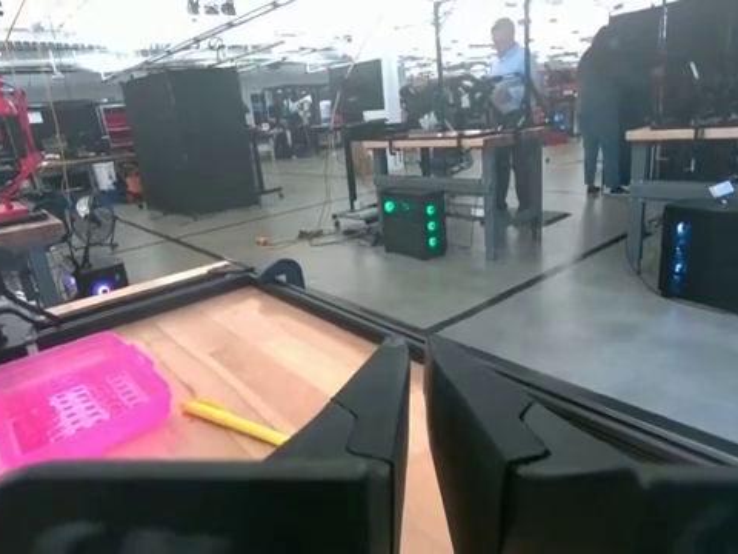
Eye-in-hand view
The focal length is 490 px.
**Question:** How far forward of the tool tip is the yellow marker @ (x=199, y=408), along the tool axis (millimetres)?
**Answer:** 277 mm

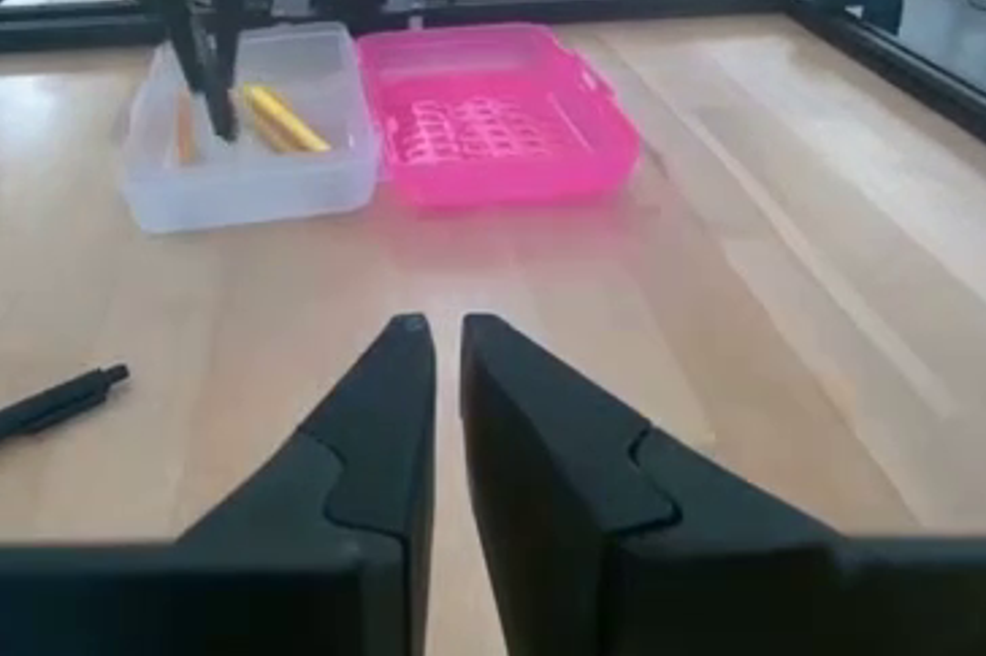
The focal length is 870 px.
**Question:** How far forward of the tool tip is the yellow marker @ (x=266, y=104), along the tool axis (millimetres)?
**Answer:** 417 mm

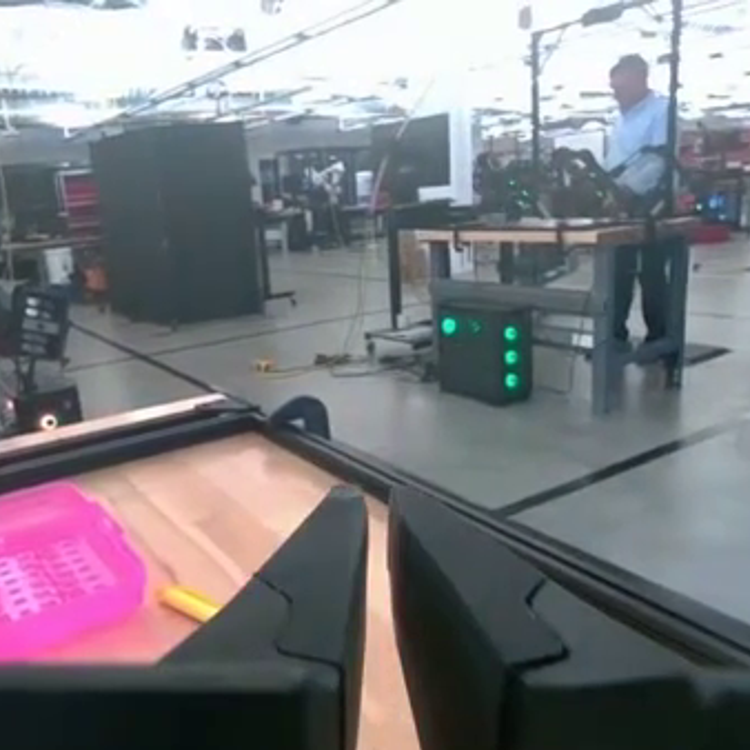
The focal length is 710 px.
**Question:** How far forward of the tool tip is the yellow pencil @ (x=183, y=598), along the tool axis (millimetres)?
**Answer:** 293 mm

